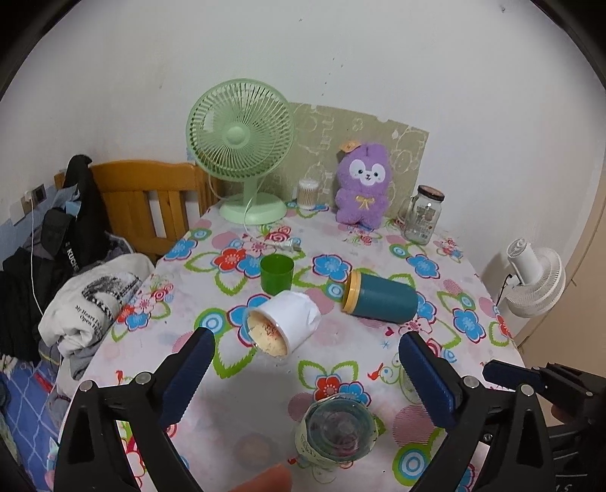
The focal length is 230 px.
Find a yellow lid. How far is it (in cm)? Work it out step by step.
Pixel: (354, 293)
Edges: (347, 313), (356, 270)
Span in pixels = √((356 - 347)² + (313 - 270)²) = 44 px
Real span ≈ 6.3 cm
Depth = focal length × real span / span in pixels = 230 × 6.3 / 44 = 32.9 cm
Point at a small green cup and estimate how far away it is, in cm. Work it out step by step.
Pixel: (277, 273)
Edges: (260, 274), (293, 274)
Span in pixels = 293 - 260 = 33 px
Real span ≈ 4.9 cm
Depth = focal length × real span / span in pixels = 230 × 4.9 / 33 = 34.2 cm
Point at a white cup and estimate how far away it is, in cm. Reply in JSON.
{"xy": [282, 327], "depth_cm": 23.6}
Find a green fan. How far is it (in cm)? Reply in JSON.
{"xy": [242, 151], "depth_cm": 39.0}
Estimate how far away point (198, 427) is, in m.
0.18
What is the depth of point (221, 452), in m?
0.17
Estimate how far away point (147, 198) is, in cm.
65.7
